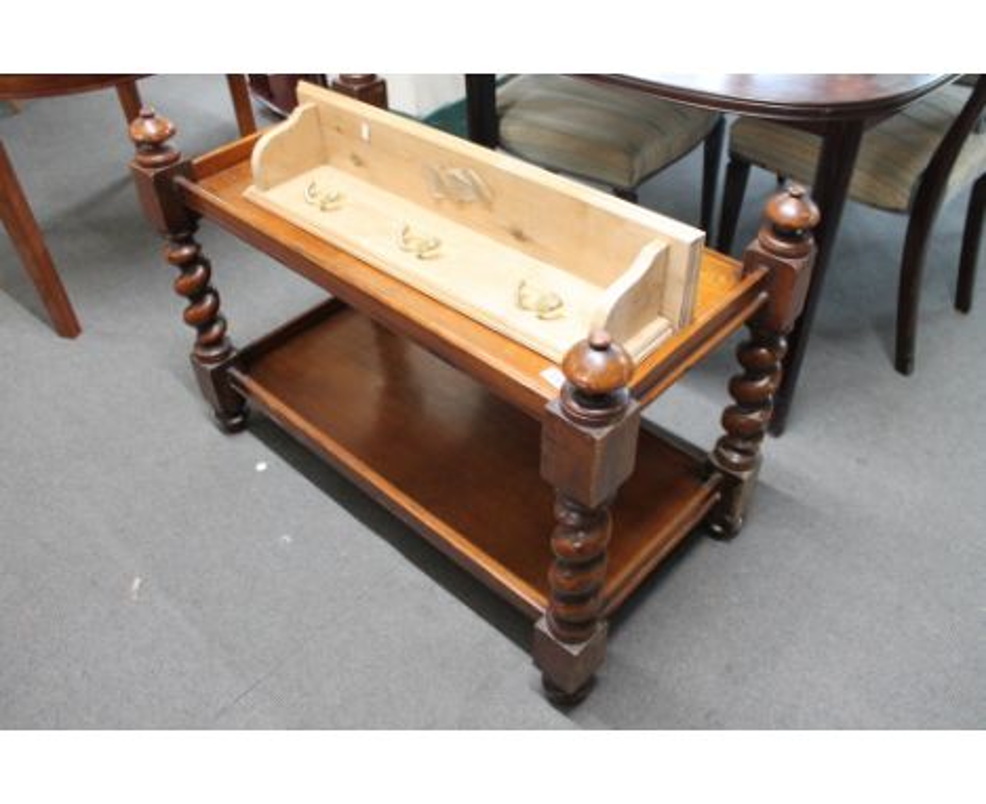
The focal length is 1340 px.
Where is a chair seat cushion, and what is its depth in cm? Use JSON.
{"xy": [597, 129], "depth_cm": 283.1}
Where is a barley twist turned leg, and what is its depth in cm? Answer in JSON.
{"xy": [584, 510], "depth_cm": 194.7}
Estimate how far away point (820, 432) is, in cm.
275.6
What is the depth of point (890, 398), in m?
2.839
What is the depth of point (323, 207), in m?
2.269
